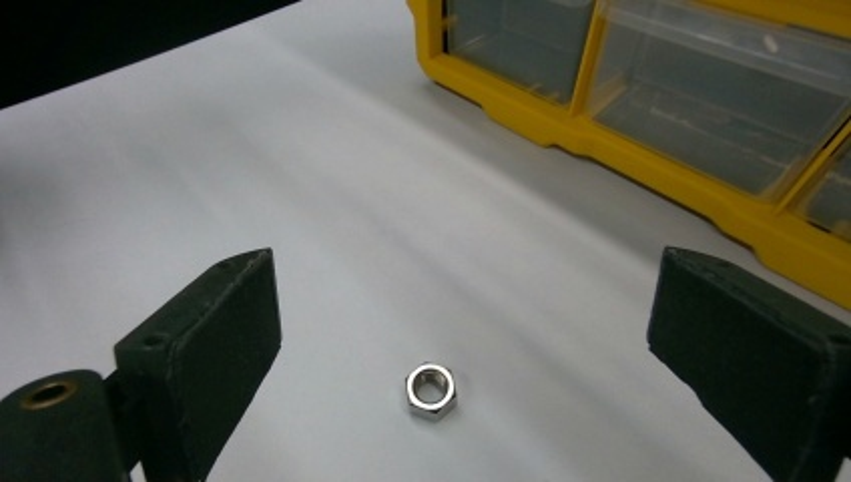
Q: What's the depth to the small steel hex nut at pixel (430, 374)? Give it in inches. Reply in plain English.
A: Measured from the camera, the small steel hex nut at pixel (430, 374) is 8 in away.
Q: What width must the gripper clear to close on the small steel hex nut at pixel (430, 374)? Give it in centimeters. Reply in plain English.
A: The small steel hex nut at pixel (430, 374) measures 2 cm across.
